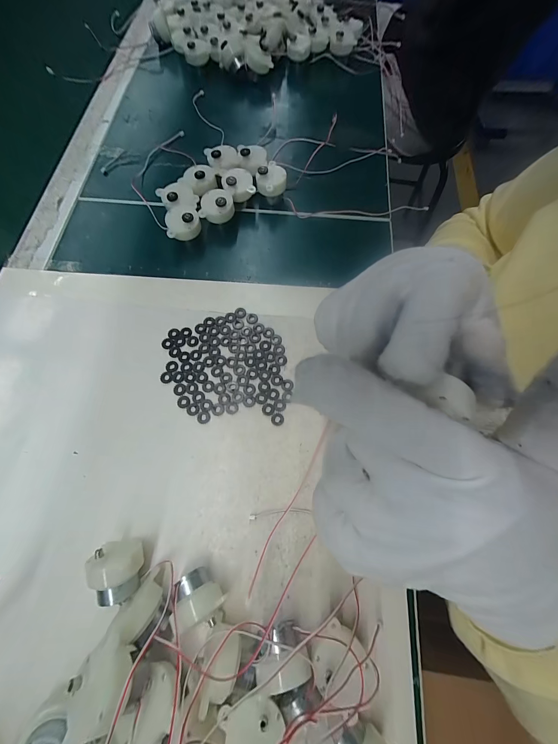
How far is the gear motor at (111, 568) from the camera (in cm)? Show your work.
Endpoints: (115, 540), (114, 606)
True size ~ 4.2 cm
Size in the image = sqrt((115 - 114)**2 + (606 - 540)**2) = 66 px
Focal length ~ 280 px
Depth = focal length * true size / size in the image = 280 * 4.2 / 66 = 17.8 cm
